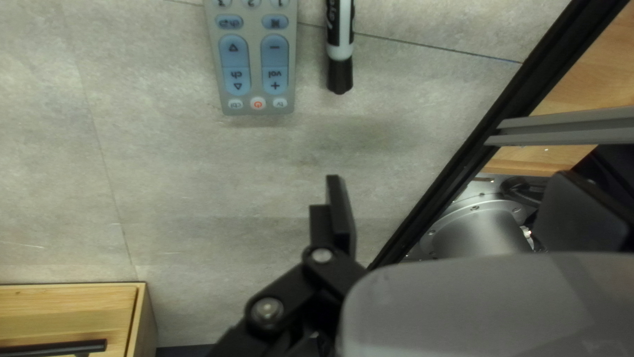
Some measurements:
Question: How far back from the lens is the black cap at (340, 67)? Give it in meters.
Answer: That's 0.221 meters.

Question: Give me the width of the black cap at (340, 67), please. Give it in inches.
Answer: 0.6 inches, roughly.

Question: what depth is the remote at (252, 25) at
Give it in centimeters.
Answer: Roughly 18.6 centimeters from the viewpoint.

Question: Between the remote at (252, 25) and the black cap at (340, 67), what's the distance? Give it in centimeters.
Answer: Just about 6.1 centimeters.

